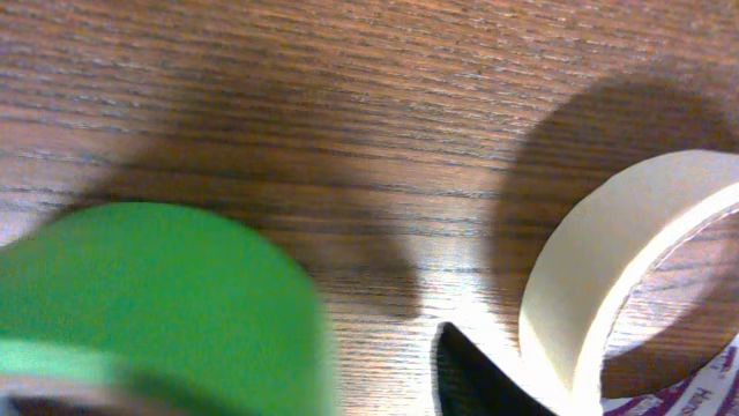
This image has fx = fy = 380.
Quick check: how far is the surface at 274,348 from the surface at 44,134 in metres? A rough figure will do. roughly 0.07 m
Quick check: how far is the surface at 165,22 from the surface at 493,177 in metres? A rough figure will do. roughly 0.08 m
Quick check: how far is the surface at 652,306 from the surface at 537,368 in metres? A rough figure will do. roughly 0.05 m
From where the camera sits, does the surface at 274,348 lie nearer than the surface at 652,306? Yes.
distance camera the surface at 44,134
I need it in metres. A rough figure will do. 0.08 m.
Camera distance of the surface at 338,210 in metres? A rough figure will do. Approximately 0.09 m.
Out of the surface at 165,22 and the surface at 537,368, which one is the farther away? The surface at 537,368 is further away.
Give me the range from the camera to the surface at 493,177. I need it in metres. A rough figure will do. Roughly 0.10 m from the viewpoint.
